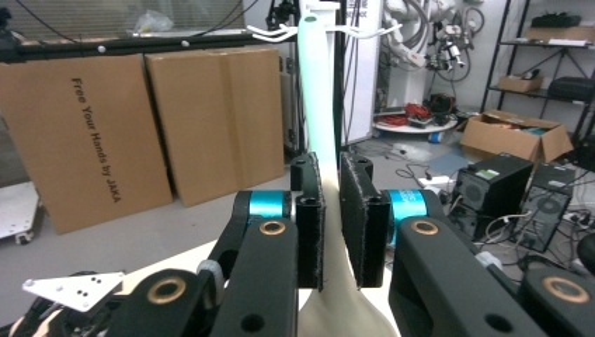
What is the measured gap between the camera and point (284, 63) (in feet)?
6.662

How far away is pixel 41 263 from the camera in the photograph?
1.459 metres

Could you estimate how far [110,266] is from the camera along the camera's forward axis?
1431 millimetres

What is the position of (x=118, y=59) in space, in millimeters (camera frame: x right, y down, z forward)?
(-866, -526, 1470)

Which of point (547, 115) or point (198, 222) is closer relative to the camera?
point (198, 222)

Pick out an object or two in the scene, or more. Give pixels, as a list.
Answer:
- hooks (365, 34)

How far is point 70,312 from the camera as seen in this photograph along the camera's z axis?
342 millimetres

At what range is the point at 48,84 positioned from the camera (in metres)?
1.360

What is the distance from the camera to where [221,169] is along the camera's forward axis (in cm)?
188.4

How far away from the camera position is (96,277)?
0.366 meters

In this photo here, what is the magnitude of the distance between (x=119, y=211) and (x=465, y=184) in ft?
6.135

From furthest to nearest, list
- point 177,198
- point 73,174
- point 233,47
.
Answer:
point 177,198
point 233,47
point 73,174

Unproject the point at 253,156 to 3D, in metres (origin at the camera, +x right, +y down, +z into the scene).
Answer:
(-0.284, -0.075, 1.985)

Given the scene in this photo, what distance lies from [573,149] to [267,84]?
228.6cm

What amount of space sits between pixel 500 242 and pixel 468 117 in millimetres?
1581

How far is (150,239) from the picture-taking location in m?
1.597

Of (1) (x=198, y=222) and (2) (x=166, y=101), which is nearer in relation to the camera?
(2) (x=166, y=101)

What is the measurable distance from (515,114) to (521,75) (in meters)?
0.374
